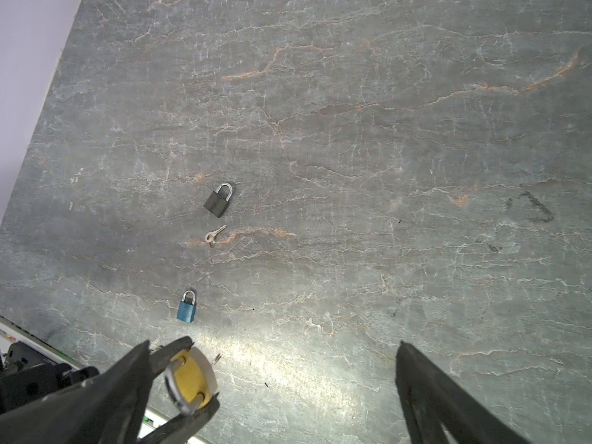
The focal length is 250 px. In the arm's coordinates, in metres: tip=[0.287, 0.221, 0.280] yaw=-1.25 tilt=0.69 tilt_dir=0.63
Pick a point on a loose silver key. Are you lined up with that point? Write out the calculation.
Loose silver key: pixel (213, 235)
Going straight down, the gripper lands at: (316, 289)
Gap right in the image: about -0.158 m
Gap up in the image: about 0.076 m
Image right, in the arm's axes = (cos(yaw), sin(yaw)) = (cos(-1.25), sin(-1.25)) = (0.315, -0.949)
Image up, in the arm's axes = (-sin(yaw), cos(yaw)) = (0.949, 0.315)
Move = gap right * image right + gap up * image up = -0.158 * (0.315, -0.949) + 0.076 * (0.949, 0.315) = (0.022, 0.174) m
New position = tip + move = (0.287, 0.221) + (0.022, 0.174) = (0.309, 0.395) m
Distance to move = sqrt(0.022^2 + 0.174^2) = 0.175 m
Lined up (within 0.02 m)? 0.175 >= 0.02, so no
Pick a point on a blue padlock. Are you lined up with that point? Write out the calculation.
Blue padlock: pixel (187, 307)
Going straight down, the gripper lands at: (316, 289)
Gap right in the image: about -0.196 m
Gap up in the image: about -0.028 m
Image right, in the arm's axes = (cos(yaw), sin(yaw)) = (cos(-1.25), sin(-1.25)) = (0.315, -0.949)
Image up, in the arm's axes = (-sin(yaw), cos(yaw)) = (0.949, 0.315)
Move = gap right * image right + gap up * image up = -0.196 * (0.315, -0.949) + (-0.028) * (0.949, 0.315) = (-0.088, 0.177) m
New position = tip + move = (0.287, 0.221) + (-0.088, 0.177) = (0.199, 0.398) m
Distance to move = sqrt((-0.088)^2 + 0.177^2) = 0.198 m
Lined up (within 0.02 m)? 0.198 >= 0.02, so no
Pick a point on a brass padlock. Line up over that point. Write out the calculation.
Brass padlock: pixel (190, 380)
Going straight down, the gripper lands at: (316, 289)
Gap right in the image: about -0.041 m
Gap up in the image: about -0.017 m
Image right, in the arm's axes = (cos(yaw), sin(yaw)) = (cos(-1.25), sin(-1.25)) = (0.315, -0.949)
Image up, in the arm's axes = (-sin(yaw), cos(yaw)) = (0.949, 0.315)
Move = gap right * image right + gap up * image up = -0.041 * (0.315, -0.949) + (-0.017) * (0.949, 0.315) = (-0.029, 0.034) m
New position = tip + move = (0.287, 0.221) + (-0.029, 0.034) = (0.258, 0.255) m
Distance to move = sqrt((-0.029)^2 + 0.034^2) = 0.045 m
Lined up before the move (within 0.02 m)? 0.045 >= 0.02, so no
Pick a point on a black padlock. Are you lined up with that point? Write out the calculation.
Black padlock: pixel (219, 199)
Going straight down, the gripper lands at: (316, 289)
Gap right in the image: about -0.146 m
Gap up in the image: about 0.126 m
Image right, in the arm's axes = (cos(yaw), sin(yaw)) = (cos(-1.25), sin(-1.25)) = (0.315, -0.949)
Image up, in the arm's axes = (-sin(yaw), cos(yaw)) = (0.949, 0.315)
Move = gap right * image right + gap up * image up = -0.146 * (0.315, -0.949) + 0.126 * (0.949, 0.315) = (0.074, 0.178) m
New position = tip + move = (0.287, 0.221) + (0.074, 0.178) = (0.361, 0.399) m
Distance to move = sqrt(0.074^2 + 0.178^2) = 0.193 m
Lined up (within 0.02 m)? 0.193 >= 0.02, so no
